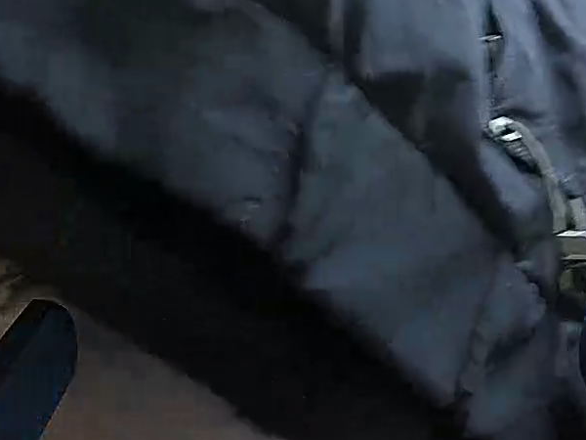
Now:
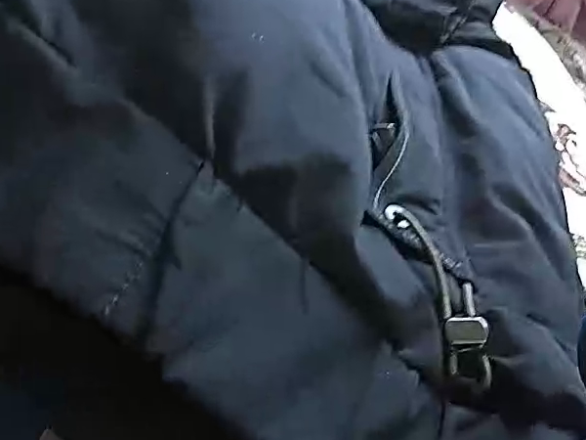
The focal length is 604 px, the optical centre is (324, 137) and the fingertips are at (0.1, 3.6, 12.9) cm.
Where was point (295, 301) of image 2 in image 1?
[425, 209]
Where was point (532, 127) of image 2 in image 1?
out of view
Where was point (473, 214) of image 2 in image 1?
[575, 130]
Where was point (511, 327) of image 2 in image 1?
out of view
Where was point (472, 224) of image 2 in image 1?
[575, 140]
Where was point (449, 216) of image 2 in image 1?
[554, 131]
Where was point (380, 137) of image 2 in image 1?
[488, 48]
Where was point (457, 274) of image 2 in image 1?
[566, 188]
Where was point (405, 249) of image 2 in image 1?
[517, 161]
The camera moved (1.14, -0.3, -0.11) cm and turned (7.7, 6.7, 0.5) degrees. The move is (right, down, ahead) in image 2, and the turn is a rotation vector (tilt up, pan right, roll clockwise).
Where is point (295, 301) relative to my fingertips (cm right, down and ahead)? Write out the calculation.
Match in image 1: (425, 209)
Lens distortion: small
With the camera's turn undone = (425, 209) rotated by (-7.7, -6.7, -0.5) degrees = (356, 291)
Shift in x = 356 - 295 = 61 px
Pixels from centre = 356 - 324 = 32 px
Depth = (focal length * move right - pixels from centre * move ahead) / shift = (604 * 1.14 - 32 * (-0.11)) / 61 = (688.56 - (-3.52)) / 61 = 692.08 / 61 = 11.3 cm
Right of the camera = (x - centre x) * depth / focal length = (295 - 324) * 11.3 / 604 = -0.5 cm
Down from the camera = (y - centre y) * depth / focal length = (301 - 137) * 11.3 / 604 = 3.1 cm
Offset = (right, down, depth) - fingertips = (-0.5, 3.1, 11.3) - (0.1, 3.6, 12.9) = (-0.6, -0.5, -1.6) cm
Would the fingertips close on that exact spot? yes
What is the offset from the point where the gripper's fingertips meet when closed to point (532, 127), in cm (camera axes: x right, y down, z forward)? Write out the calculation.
Match in image 1: out of view, so can't triangulate
Depth: about 29.3 cm
Right of the camera: about 10.6 cm
Down from the camera: about -0.5 cm
Offset = (right, down, depth) - fingertips = (10.6, -0.5, 29.3) - (0.1, 3.6, 12.9) = (10.5, -4.1, 16.4) cm
Would the fingertips close on that exact spot? no
